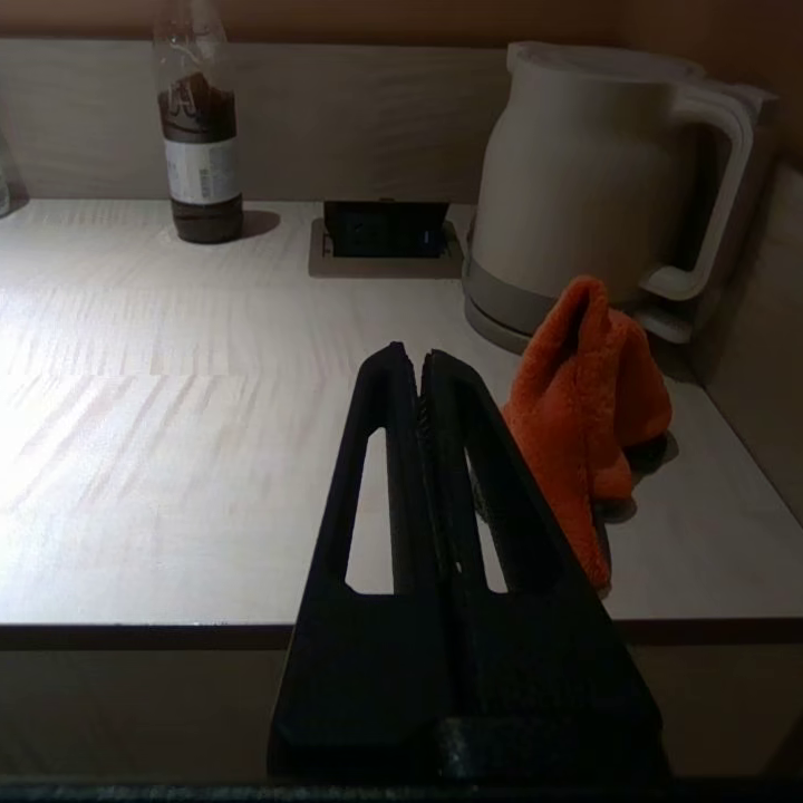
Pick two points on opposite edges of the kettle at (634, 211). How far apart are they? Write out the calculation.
Actual size ~ 16.9 cm
Endpoints: (481, 183), (742, 232)
Apparent size = sqrt((742 - 481)**2 + (232 - 183)**2) = 266 px
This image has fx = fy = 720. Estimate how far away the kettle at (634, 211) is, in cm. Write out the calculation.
Depth = focal length * actual size / apparent size = 720 * 16.9 / 266 = 45.7 cm
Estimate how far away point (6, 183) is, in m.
0.70
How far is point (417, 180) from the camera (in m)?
0.73
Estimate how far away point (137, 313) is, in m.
0.55
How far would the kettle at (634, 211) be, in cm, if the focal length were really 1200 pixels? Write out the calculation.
Depth = focal length * actual size / apparent size = 1200 * 16.9 / 266 = 76.2 cm
